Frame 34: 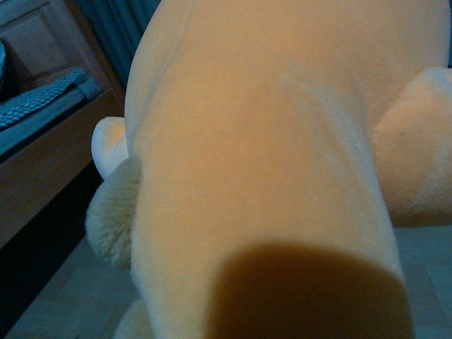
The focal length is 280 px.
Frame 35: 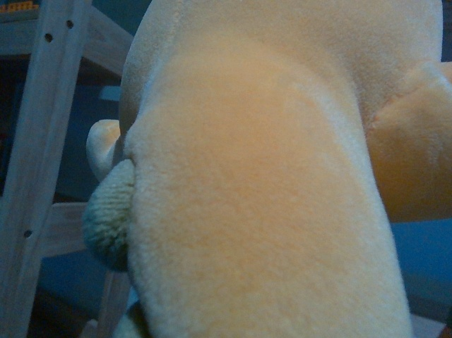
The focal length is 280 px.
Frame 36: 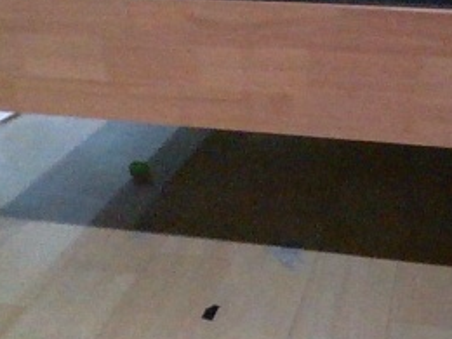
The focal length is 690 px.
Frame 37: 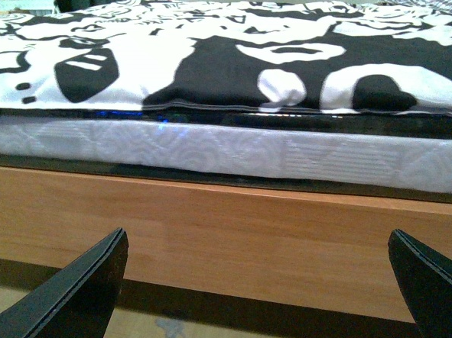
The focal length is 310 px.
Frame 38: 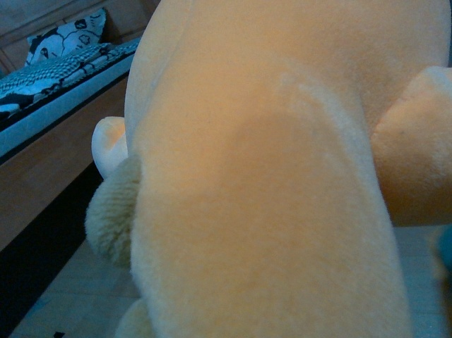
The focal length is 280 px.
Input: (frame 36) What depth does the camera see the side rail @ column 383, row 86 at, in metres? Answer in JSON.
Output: {"answer_m": 0.870}
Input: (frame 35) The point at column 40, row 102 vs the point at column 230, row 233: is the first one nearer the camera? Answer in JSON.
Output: {"answer": false}
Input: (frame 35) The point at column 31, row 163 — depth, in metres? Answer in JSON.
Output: {"answer_m": 0.397}
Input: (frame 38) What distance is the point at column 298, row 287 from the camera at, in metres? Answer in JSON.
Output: {"answer_m": 0.054}
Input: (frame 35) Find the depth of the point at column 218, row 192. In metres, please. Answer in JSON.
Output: {"answer_m": 0.067}
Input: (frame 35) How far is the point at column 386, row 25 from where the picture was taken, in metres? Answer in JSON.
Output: {"answer_m": 0.082}
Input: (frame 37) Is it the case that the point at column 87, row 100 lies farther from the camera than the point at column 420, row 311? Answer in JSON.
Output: {"answer": true}
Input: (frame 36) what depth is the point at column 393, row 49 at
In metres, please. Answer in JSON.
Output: {"answer_m": 0.849}
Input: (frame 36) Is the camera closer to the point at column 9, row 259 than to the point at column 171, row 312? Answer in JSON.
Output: {"answer": false}
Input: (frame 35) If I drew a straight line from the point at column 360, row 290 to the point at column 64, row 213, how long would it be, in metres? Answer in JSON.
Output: {"answer_m": 0.494}
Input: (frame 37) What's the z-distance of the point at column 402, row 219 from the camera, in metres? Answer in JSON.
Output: {"answer_m": 0.277}
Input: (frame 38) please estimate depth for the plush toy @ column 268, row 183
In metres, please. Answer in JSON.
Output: {"answer_m": 0.059}
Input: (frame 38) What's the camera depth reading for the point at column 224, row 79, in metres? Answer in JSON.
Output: {"answer_m": 0.065}
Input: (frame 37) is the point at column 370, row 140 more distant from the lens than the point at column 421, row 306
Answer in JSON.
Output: {"answer": true}
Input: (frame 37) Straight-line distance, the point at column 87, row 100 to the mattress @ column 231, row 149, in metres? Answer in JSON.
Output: {"answer_m": 0.150}
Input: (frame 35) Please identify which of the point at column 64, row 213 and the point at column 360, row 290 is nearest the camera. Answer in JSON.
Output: {"answer": "point at column 360, row 290"}
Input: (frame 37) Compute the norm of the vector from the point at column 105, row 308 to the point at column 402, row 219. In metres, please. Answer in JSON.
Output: {"answer_m": 0.276}
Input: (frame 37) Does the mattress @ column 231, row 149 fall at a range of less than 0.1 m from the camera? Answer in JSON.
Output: {"answer": false}
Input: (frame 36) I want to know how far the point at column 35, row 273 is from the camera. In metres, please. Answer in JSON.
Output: {"answer_m": 1.098}
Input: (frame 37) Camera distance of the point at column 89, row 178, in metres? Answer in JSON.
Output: {"answer_m": 0.334}
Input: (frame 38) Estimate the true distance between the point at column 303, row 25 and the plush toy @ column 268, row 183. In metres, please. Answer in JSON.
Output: {"answer_m": 0.042}
